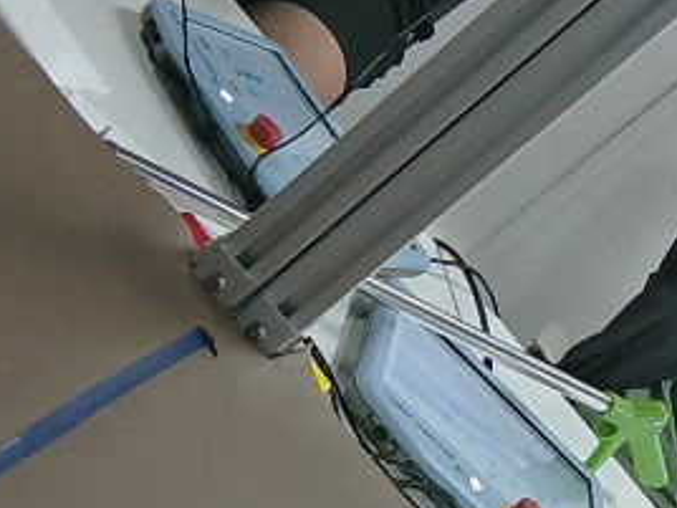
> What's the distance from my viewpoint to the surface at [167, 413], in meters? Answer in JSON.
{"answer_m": 0.525}
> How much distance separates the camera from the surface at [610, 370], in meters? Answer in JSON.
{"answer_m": 1.810}
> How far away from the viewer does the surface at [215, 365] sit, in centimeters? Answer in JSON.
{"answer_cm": 57.9}
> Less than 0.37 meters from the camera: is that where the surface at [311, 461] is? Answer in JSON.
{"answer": false}
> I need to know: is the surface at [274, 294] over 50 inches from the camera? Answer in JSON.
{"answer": false}
